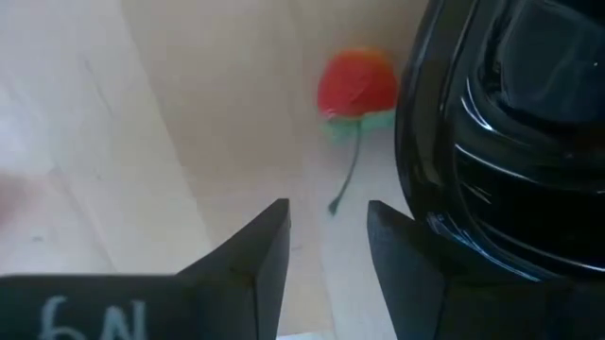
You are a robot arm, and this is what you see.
Input: Given pixel x=562, y=121 and pixel x=344, y=220, return the one closer to the camera.
Output: Pixel x=562, y=121.
Input: how far apart pixel x=548, y=114 and pixel x=448, y=20
In mm, please.
Output: 49 mm.
Input: Where along the depth axis is pixel x=548, y=114, counting from the camera (mm)?
Output: 104 mm.
Input: In terms of depth, which comes first from the camera: pixel x=428, y=304 or pixel x=568, y=77?
Output: Pixel x=428, y=304.
Input: How far off is pixel x=458, y=95 from whoever took this picture (mm)?
Output: 98 mm.
